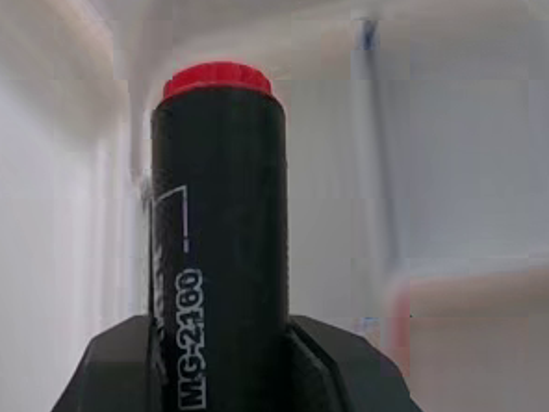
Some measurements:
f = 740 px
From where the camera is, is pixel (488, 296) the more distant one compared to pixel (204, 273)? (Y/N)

Y

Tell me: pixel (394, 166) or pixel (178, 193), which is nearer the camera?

pixel (178, 193)

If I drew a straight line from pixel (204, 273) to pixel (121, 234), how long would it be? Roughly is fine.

about 4 inches

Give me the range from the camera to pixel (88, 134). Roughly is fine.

about 8 inches

